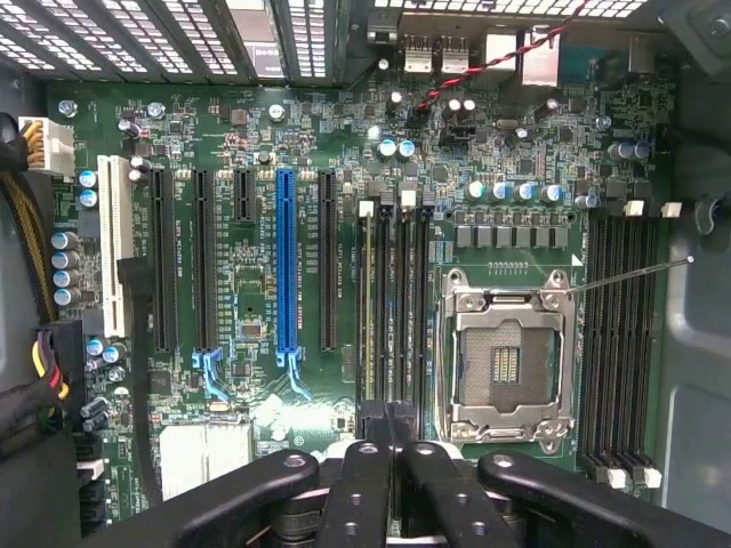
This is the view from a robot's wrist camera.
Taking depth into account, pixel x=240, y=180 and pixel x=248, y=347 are 8.5 cm apart.
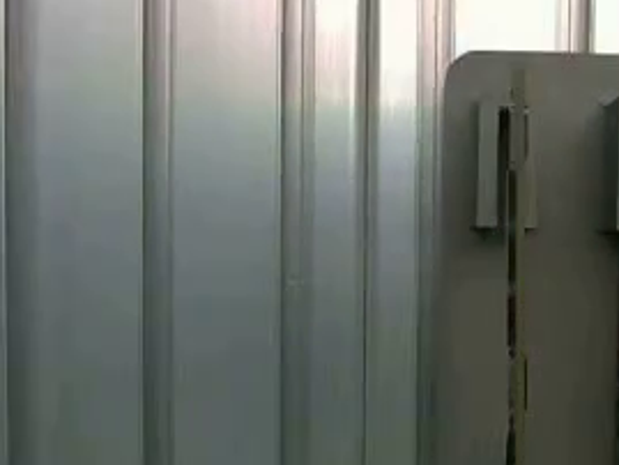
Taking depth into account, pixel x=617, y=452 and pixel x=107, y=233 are 15.9 cm apart.
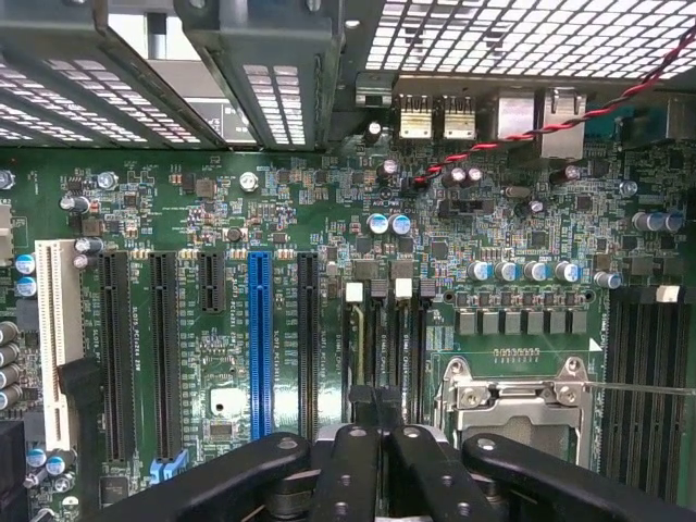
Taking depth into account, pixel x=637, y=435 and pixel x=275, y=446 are 19.2 cm apart.
